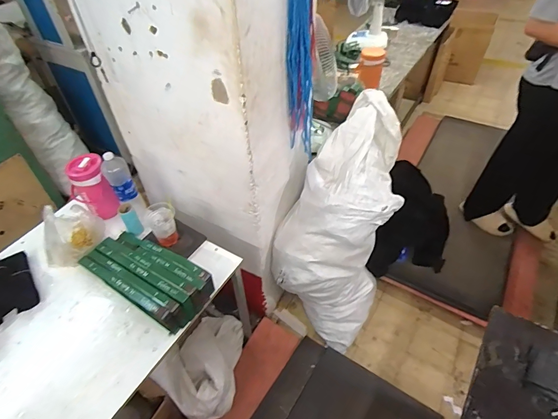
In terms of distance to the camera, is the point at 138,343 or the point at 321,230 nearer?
the point at 138,343

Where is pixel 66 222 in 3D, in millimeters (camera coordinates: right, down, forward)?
(-803, 49, 1264)

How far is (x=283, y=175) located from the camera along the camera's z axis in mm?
1402

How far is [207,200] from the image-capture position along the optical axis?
137.3 centimetres

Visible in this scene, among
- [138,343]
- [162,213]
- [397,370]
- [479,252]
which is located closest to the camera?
[138,343]

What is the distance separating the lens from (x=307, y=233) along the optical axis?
138.5cm

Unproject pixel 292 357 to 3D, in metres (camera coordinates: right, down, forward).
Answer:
(0.059, 0.675, 1.612)

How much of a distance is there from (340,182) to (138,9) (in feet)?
2.679

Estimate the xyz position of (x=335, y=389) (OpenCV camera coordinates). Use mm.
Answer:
(237, 761, 1513)

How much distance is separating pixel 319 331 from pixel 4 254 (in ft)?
4.584

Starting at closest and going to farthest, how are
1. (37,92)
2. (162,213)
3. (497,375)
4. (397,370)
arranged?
(497,375)
(162,213)
(397,370)
(37,92)

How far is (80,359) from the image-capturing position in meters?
1.015

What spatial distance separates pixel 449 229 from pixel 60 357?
1855 mm

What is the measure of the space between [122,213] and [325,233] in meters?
0.767

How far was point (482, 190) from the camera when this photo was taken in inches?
71.59

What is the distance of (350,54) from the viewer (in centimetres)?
228.7

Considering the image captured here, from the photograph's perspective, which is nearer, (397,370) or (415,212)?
(397,370)

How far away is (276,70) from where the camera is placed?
105.1 centimetres

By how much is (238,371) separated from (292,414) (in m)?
0.291

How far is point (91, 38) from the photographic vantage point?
1027 mm

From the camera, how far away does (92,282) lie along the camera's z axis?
47.25 inches

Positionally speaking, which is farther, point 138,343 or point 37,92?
point 37,92

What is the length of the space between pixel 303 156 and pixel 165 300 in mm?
800
